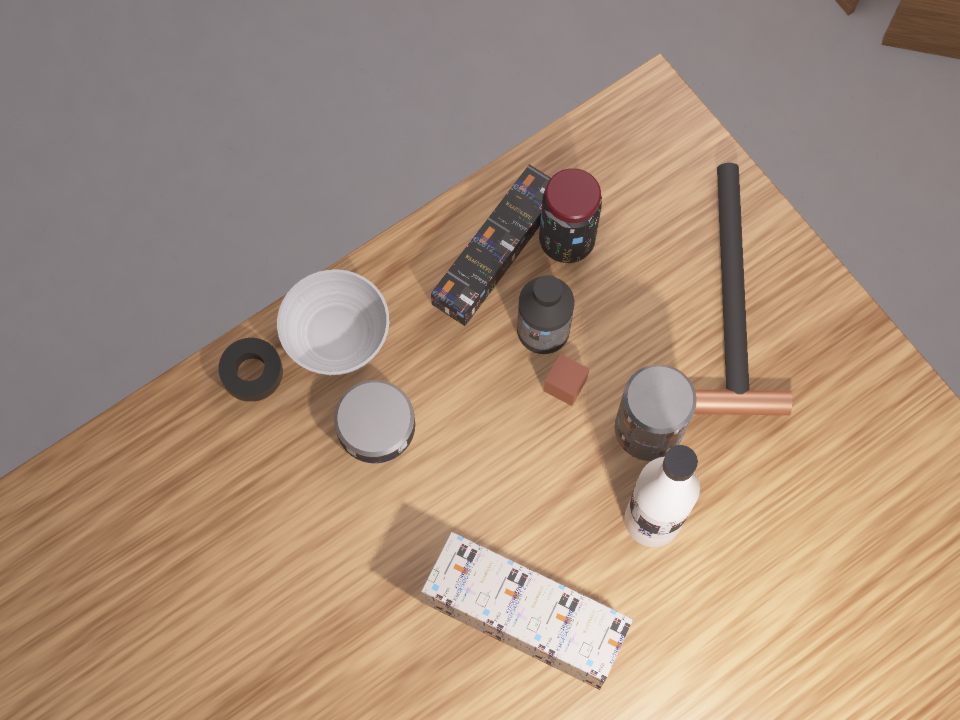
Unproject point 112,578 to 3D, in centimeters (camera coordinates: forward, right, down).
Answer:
(152.3, -38.2, 22.7)

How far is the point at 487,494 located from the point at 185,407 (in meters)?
0.341

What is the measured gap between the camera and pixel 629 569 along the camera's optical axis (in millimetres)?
1526

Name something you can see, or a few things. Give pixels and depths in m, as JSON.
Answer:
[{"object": "hammer", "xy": [736, 317], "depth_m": 1.592}]

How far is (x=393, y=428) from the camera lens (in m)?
1.541

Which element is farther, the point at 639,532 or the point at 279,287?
the point at 279,287

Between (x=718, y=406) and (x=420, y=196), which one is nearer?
(x=718, y=406)

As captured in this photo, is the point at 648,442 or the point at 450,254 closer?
the point at 648,442

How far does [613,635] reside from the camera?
1433mm

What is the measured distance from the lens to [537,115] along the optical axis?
8.632 ft

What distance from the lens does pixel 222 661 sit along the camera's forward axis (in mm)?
1495

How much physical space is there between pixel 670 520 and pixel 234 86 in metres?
1.529

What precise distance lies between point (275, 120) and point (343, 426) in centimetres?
121.7

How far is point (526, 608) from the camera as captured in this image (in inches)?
56.78

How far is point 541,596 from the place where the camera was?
144.6 centimetres

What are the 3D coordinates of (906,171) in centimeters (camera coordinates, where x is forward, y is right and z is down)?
(259.4, 75.6, -33.4)

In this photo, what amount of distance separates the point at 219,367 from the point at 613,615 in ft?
1.637

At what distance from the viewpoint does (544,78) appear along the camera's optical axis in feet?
8.714
